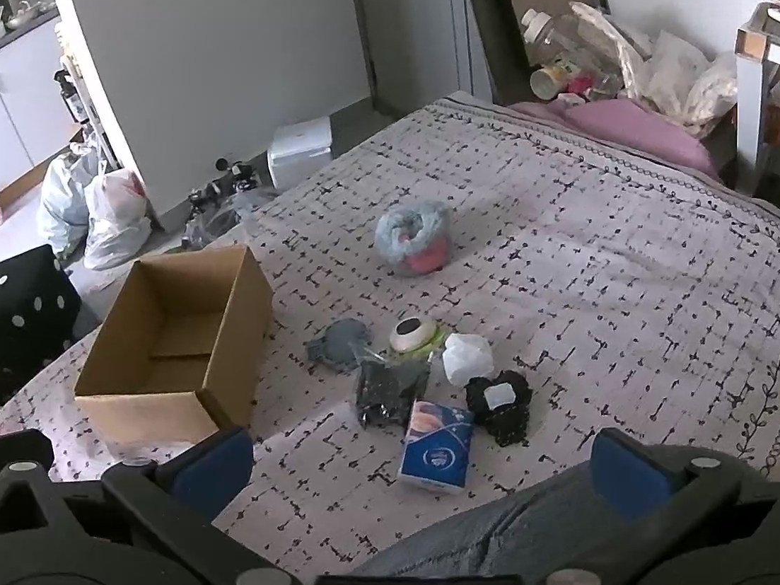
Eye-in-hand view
Going by the picture, should the cardboard box near column 171, row 368 be shifted left or right to make it less off-centre?
Answer:
right
Scanned at equal distance, which of the cardboard box near column 171, row 368 or the blue tissue pack near column 438, row 438 would fill fewer pixels of a time-of-flight sensor's image?
Answer:
the blue tissue pack
